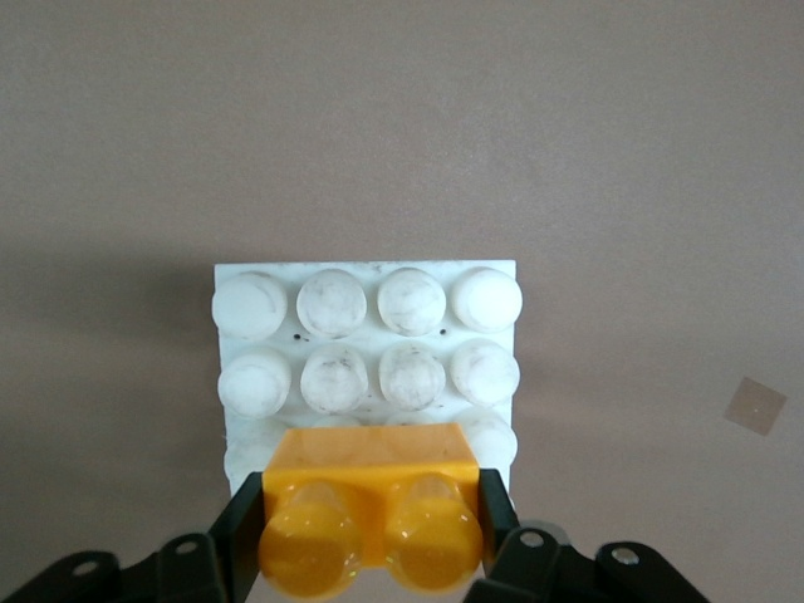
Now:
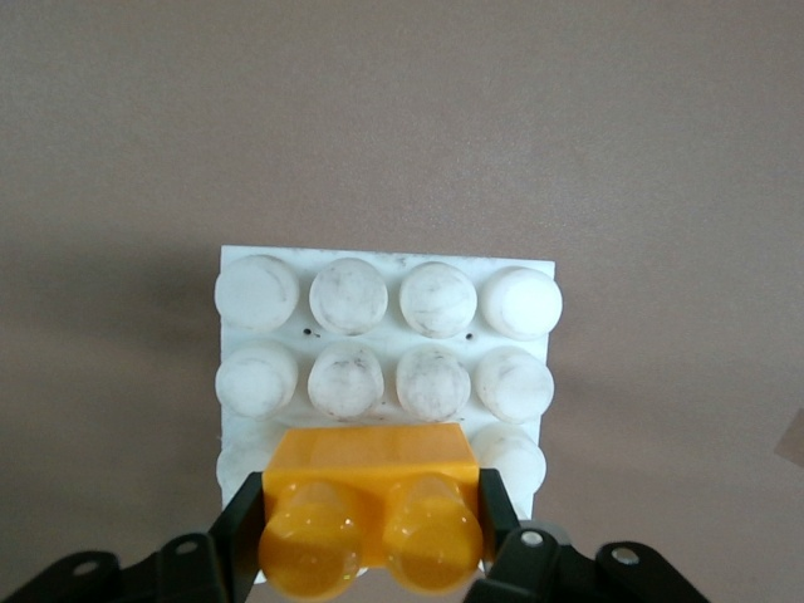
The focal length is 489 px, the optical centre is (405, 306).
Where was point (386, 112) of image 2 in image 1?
[355, 135]
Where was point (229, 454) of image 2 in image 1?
[234, 450]
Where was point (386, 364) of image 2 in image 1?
[369, 362]
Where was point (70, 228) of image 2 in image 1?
[76, 256]
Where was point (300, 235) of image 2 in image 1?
[285, 250]
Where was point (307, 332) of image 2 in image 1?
[296, 337]
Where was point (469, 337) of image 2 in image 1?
[442, 332]
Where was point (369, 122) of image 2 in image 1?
[341, 145]
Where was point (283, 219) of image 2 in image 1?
[268, 237]
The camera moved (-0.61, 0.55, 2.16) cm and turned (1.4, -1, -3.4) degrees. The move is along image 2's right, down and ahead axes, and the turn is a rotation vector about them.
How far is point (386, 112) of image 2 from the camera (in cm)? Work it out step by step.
Match in image 1: (355, 135)
Lens distortion: small
Corrected for the turn = (355, 135) rotated by (-1.4, 1, 3.4) degrees = (374, 146)
Disparity in y = 146 − 112 = 34 px
Pixels from centre = 146 − 306 = -160 px
Depth = (focal length × move down − pixels from centre × move ahead) / disparity = (489 × 0.55 − (-160) × 2.16) / 34 = (268.95 − (-345.6)) / 34 = 614.55 / 34 = 18.1 cm
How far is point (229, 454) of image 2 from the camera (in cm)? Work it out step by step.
Match in image 1: (234, 450)
Lens distortion: small
Corrected for the turn = (234, 450) rotated by (-1.4, 1, 3.4) degrees = (234, 452)
Disparity in x = 234 − 229 = 5 px, too small to triangulate
Depth by eye ≈ 17.5 cm
